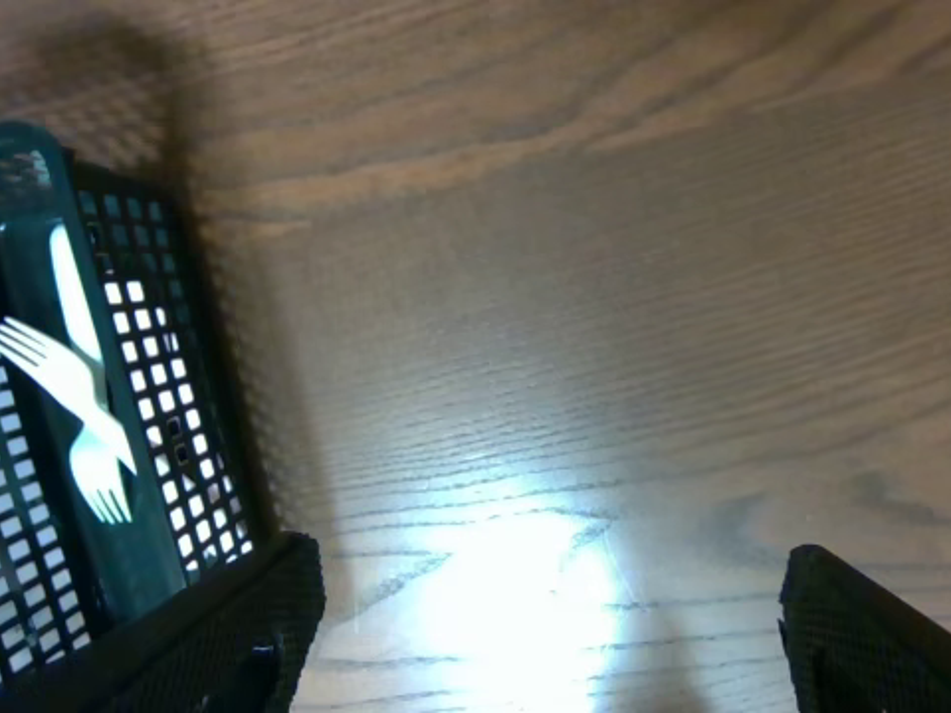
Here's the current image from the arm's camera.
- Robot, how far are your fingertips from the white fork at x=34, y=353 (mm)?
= 342
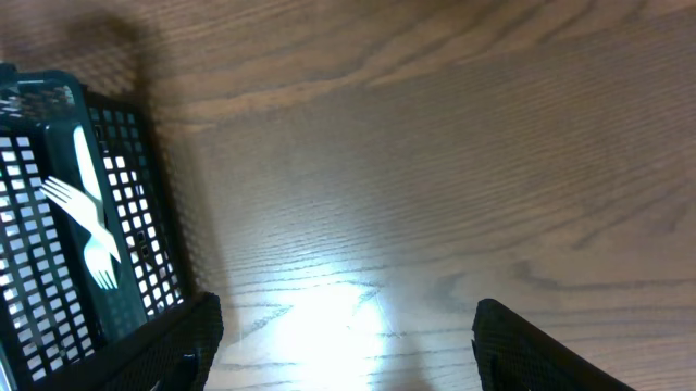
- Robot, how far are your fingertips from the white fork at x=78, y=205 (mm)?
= 334
